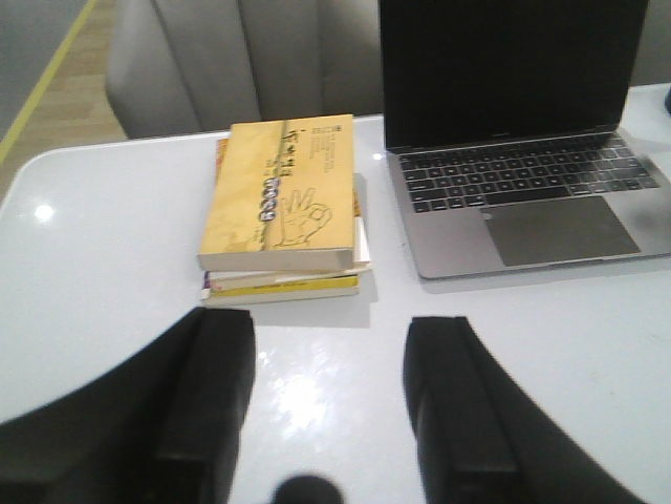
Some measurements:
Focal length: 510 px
**how far away is the surface at <55, 297> from the camera in this shot**
52.5 cm

**how far away is the surface at <193, 273> from the camera in this shot**
53.7 cm

**how far away is the surface at <273, 172> from the camera in this shot**
54.3 cm

**how far away is the surface at <77, 310> from the camera in this shot**
51.3 cm

**how far away is the surface at <158, 385> from the camera in this shot**
8.2 cm

**how far away is the surface at <51, 421> from the camera in this shot**
7.0 cm

